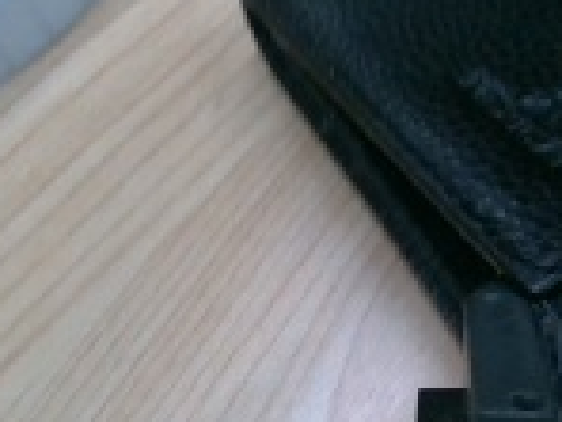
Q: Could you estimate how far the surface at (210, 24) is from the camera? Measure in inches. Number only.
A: 6.9
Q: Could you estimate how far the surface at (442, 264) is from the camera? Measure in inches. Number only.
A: 4.3
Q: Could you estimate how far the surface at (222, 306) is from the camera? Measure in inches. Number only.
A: 5.7
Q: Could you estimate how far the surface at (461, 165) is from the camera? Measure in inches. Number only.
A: 3.8
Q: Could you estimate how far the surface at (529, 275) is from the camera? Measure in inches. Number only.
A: 3.4
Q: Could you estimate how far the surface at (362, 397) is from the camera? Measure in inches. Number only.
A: 5.2
